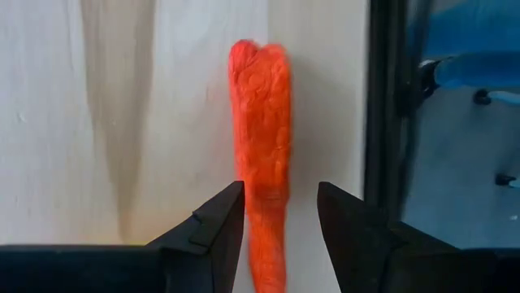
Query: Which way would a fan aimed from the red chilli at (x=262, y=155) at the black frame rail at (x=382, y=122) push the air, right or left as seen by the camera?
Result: Right
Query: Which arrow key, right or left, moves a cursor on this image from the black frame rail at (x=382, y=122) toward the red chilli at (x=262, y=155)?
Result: Left
